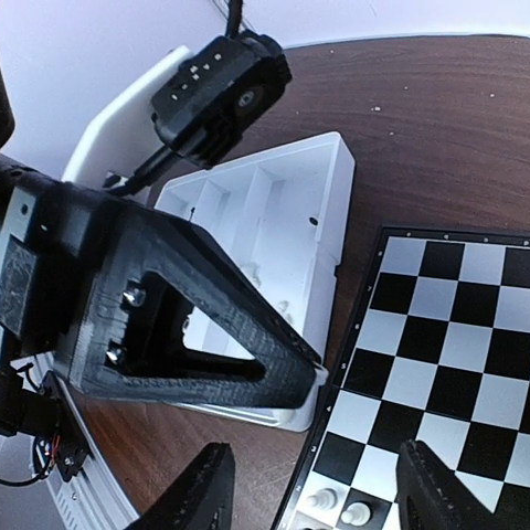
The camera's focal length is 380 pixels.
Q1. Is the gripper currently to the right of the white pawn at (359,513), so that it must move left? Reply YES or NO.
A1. NO

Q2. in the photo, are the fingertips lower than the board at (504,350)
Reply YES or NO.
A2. YES.

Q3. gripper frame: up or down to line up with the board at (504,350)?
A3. Go down.

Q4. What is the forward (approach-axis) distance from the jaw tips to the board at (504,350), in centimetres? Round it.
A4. Around 11 cm forward.

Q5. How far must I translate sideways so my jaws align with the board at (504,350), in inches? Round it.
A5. Best guess: 5 in right.

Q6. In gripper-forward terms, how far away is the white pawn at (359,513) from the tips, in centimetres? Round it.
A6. The white pawn at (359,513): 6 cm.

